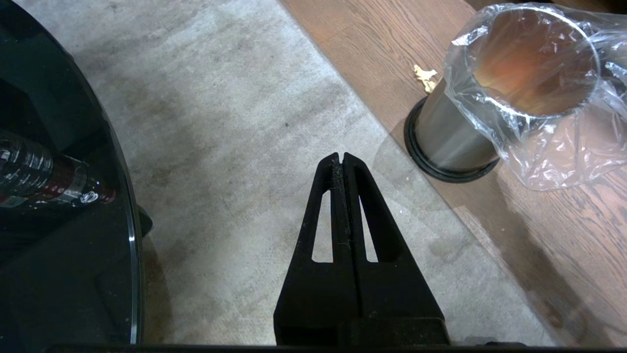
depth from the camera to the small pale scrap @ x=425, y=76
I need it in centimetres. Approximately 82.8 cm.
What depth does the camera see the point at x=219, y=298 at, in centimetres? It's roughly 68.8 cm from the lens.
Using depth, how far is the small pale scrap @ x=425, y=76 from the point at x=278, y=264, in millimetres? ~602 mm
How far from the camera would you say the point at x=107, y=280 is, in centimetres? 27.3 cm, roughly.
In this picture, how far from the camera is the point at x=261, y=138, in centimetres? Depth: 78.8 cm.
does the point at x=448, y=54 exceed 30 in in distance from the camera no
